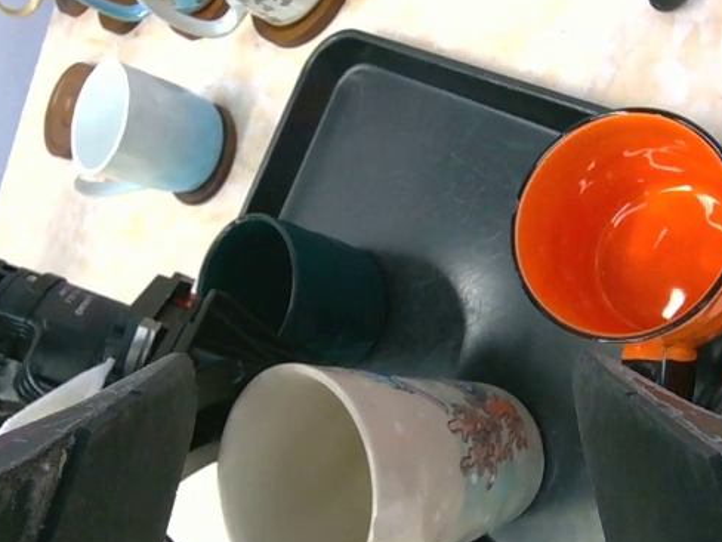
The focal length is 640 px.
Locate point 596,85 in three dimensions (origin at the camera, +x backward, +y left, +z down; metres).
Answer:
(-0.339, -0.128, -0.100)

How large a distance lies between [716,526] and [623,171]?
0.227 meters

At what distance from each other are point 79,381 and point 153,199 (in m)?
0.404

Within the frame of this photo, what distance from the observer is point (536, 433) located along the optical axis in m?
0.323

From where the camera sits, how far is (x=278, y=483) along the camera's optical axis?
0.947 ft

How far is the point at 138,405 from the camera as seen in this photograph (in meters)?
0.116

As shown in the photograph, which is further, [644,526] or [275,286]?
[275,286]

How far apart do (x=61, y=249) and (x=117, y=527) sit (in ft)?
2.252

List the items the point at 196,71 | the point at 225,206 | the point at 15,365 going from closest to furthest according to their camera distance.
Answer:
the point at 15,365, the point at 225,206, the point at 196,71

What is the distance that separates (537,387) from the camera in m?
0.331

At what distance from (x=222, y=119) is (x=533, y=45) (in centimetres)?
28.1

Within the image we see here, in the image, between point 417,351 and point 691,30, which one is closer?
point 691,30

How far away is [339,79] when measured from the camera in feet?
1.539

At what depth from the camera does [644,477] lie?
0.104m

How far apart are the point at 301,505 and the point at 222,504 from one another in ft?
0.119

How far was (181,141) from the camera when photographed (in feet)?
1.676

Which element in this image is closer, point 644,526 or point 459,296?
point 644,526

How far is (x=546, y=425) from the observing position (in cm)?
32.4

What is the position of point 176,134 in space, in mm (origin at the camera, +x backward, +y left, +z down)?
(-506, 142, -106)

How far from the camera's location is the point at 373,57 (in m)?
0.441

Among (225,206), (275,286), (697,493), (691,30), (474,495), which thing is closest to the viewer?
(697,493)

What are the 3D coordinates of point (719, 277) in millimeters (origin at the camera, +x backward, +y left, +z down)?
(-206, -120, 2)

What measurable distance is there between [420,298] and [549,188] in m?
0.141
